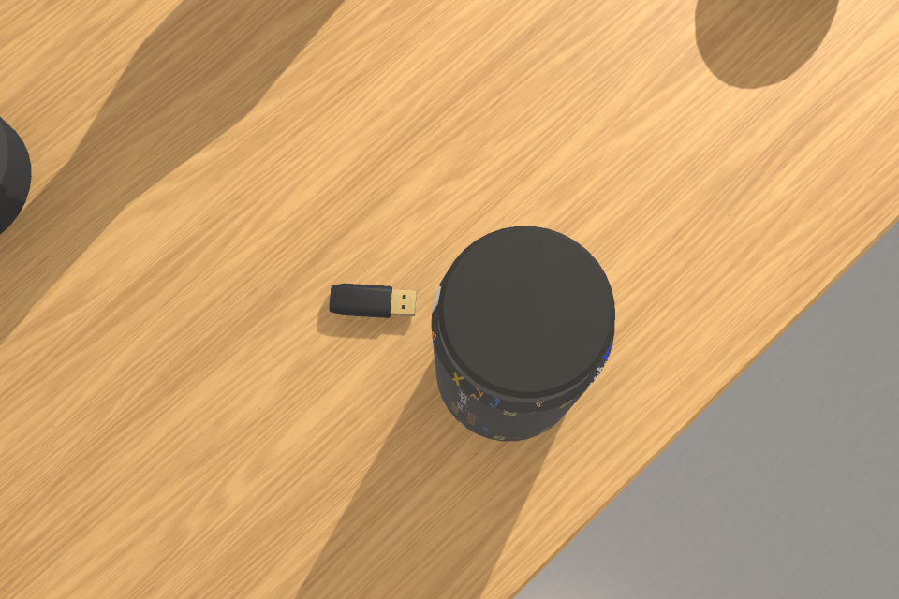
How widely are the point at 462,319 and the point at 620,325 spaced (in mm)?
155

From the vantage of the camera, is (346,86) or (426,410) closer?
(426,410)

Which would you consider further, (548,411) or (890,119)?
(890,119)

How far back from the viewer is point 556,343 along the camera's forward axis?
343 mm

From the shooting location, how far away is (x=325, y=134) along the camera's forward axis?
503mm

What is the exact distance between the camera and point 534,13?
52.0 cm

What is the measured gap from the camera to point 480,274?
35.0cm

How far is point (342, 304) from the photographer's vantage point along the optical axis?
18.56 inches

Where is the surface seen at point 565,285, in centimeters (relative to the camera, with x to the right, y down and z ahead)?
(4.2, -0.5, 34.8)

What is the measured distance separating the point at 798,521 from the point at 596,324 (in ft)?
3.133

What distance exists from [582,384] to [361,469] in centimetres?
14.6

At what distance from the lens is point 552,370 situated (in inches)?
13.43

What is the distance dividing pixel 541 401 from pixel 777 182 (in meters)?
0.217

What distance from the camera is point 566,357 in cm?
34.2

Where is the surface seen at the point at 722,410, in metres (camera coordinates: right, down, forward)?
(0.342, 0.139, 1.217)

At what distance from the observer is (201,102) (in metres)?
0.508

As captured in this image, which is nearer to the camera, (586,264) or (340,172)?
(586,264)
